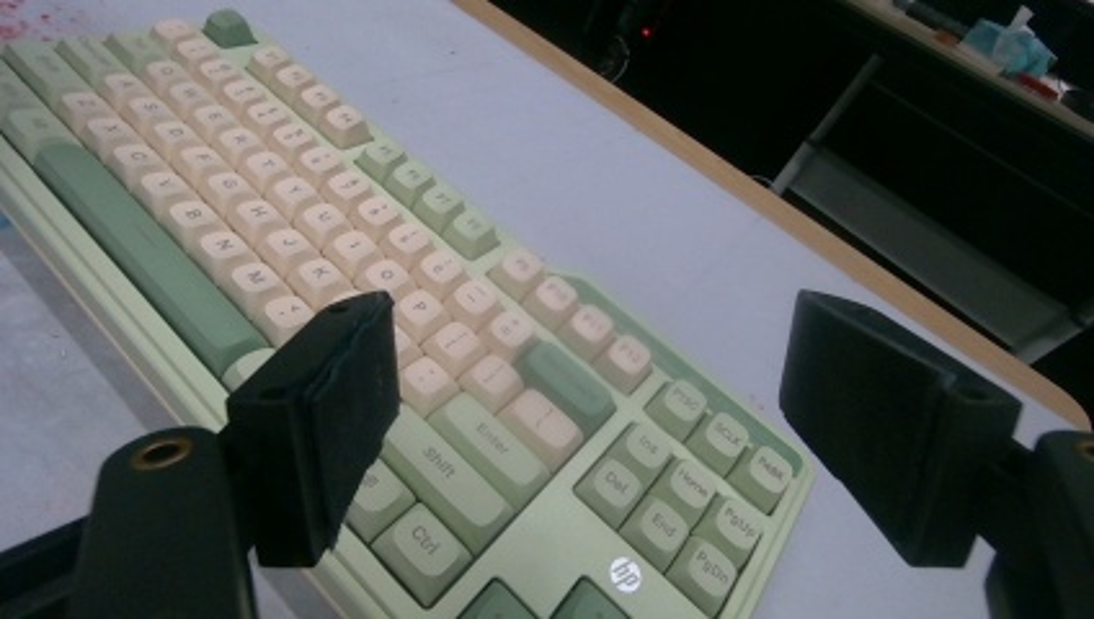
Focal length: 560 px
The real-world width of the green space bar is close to 1.7 cm.
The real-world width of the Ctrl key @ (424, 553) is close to 2.2 cm.
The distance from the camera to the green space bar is 18.0 cm.
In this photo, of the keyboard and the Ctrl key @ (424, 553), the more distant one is the keyboard.
